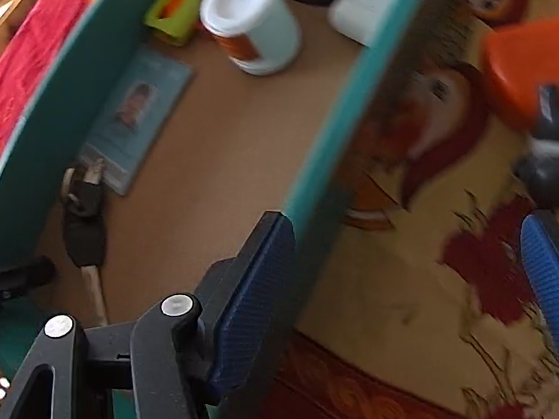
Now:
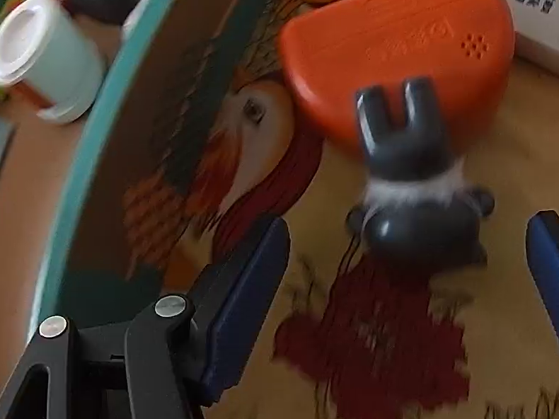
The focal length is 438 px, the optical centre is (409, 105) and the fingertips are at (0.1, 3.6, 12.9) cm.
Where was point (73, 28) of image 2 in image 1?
[283, 0]
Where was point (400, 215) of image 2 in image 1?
[556, 163]
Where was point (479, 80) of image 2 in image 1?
out of view
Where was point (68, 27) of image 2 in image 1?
out of view
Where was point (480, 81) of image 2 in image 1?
out of view
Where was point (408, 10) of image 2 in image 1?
out of view
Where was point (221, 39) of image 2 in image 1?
[419, 33]
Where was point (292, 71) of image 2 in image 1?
[494, 64]
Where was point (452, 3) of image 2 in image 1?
out of view
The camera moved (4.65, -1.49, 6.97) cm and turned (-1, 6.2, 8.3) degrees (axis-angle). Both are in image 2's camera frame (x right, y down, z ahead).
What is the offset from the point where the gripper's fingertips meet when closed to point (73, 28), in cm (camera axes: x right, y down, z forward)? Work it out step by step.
Same point in image 1: (283, 0)
Lens distortion: too large to triangulate
Estimated depth ≈ 14.4 cm
Right of the camera ≈ -14.4 cm
Down from the camera ≈ -3.3 cm
From the fingertips = (right, down, depth) − fingertips = (-14.4, -3.3, 14.4) − (0.1, 3.6, 12.9) = (-14.5, -6.9, 1.5) cm
Would closing now pinch that exact spot? no
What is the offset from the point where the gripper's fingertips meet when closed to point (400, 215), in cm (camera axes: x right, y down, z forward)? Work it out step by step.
Same point in image 1: (556, 163)
Lens distortion: too large to triangulate
Estimated depth ≈ 11.1 cm
Right of the camera = (x − centre x) × depth ÷ focal length = (400 − 409) × 11.1 ÷ 438 = -0.2 cm
Down from the camera = (y − centre y) × depth ÷ focal length = (215 − 105) × 11.1 ÷ 438 = 2.8 cm
From the fingertips = (right, down, depth) − fingertips = (-0.2, 2.8, 11.1) − (0.1, 3.6, 12.9) = (-0.3, -0.8, -1.8) cm
Would closing now pinch that exact spot? maybe
